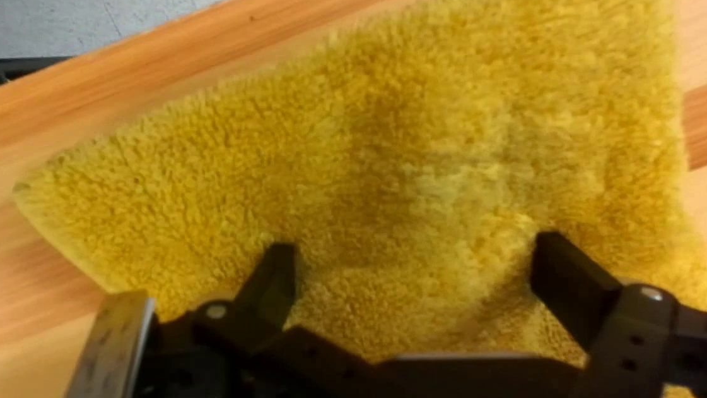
range to pixel 442,230 = 14.6 cm
pixel 87,381 z distance from camera = 8.5 cm
estimated depth of pixel 149,60 = 13.6 cm
